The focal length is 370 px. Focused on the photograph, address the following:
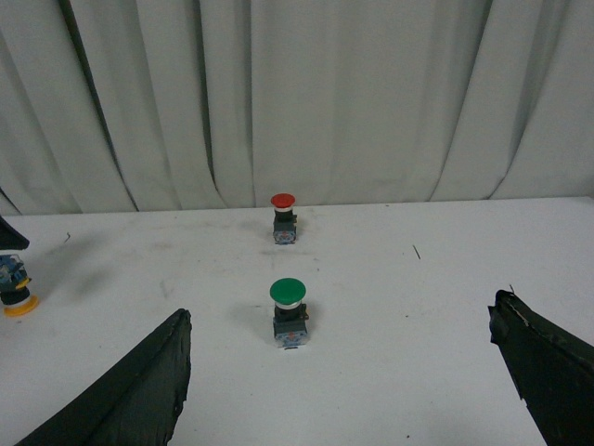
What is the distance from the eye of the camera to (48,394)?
37.7 cm

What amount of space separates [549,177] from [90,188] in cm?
84.6

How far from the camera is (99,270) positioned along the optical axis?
55.6 centimetres

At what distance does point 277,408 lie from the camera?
35.6 centimetres

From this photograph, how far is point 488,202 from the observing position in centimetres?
70.0

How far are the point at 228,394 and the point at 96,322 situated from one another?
8.34 inches

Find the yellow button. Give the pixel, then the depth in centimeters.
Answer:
(14, 285), 45.6 centimeters

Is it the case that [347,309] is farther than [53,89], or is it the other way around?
[53,89]

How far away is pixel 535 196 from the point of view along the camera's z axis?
0.706 meters

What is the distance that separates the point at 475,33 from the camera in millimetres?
539

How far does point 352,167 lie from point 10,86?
563 millimetres

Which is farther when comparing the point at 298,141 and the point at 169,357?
the point at 298,141

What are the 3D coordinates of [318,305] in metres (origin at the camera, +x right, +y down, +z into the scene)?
(0.027, 0.100, 0.477)

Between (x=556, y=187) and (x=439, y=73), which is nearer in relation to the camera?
(x=439, y=73)

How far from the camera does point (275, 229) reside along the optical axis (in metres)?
0.587

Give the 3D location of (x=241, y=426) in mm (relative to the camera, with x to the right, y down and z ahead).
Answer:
(-52, 185, 342)

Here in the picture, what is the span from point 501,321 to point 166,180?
64.8cm

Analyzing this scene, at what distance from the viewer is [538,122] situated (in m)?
0.601
